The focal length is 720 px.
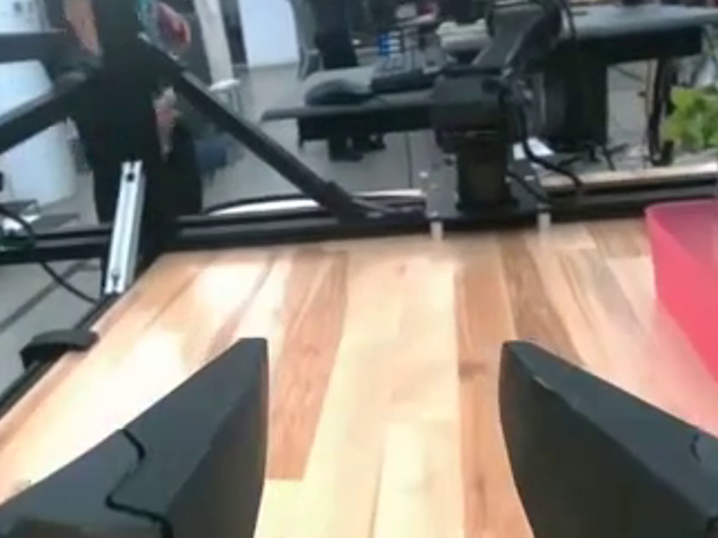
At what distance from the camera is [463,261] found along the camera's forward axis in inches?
21.41

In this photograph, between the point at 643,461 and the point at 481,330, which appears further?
the point at 481,330

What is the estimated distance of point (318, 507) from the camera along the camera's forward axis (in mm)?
331

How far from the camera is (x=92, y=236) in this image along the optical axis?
0.684 meters

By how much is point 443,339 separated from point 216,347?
144 millimetres

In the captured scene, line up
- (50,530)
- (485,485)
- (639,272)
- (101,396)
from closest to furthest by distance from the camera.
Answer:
(50,530)
(485,485)
(101,396)
(639,272)

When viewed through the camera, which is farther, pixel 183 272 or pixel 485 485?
pixel 183 272

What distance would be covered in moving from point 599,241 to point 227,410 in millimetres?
511

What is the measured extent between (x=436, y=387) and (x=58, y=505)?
13.99 inches

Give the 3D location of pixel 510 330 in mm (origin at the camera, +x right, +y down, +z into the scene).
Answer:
(91, 37, 449)

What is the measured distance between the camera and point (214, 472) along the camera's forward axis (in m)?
0.073

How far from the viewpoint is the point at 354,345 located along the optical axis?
450 mm

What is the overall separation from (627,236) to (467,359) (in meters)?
0.203

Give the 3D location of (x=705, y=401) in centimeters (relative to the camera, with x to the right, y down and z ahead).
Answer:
(17.4, 6.6, 37.5)

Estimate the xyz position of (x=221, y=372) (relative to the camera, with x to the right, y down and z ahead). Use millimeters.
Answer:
(-18, 13, 92)

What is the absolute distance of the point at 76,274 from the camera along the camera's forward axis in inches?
23.97

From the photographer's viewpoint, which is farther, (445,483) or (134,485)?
(445,483)

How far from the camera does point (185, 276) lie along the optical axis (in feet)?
1.866

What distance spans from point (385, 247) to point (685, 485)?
20.43 inches

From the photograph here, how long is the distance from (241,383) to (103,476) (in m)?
0.026

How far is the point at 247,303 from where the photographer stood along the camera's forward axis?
0.517 metres

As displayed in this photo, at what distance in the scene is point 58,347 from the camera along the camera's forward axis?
1.589ft

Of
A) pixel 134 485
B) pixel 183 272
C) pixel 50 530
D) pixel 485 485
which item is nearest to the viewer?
pixel 50 530
